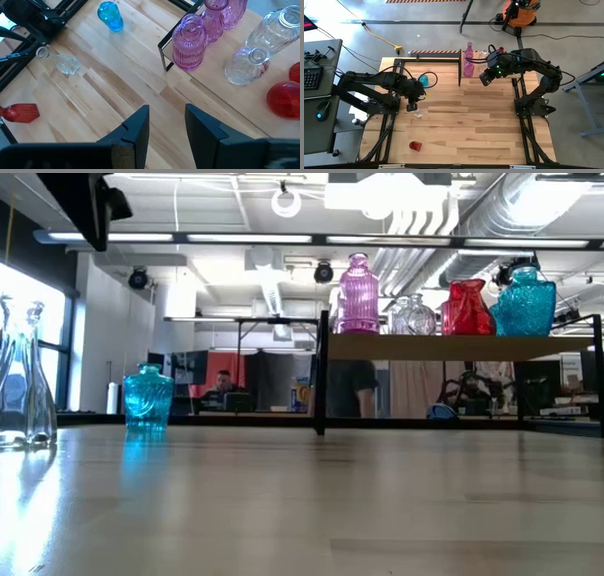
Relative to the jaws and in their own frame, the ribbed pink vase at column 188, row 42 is 4 cm right, 3 cm up and 14 cm forward.
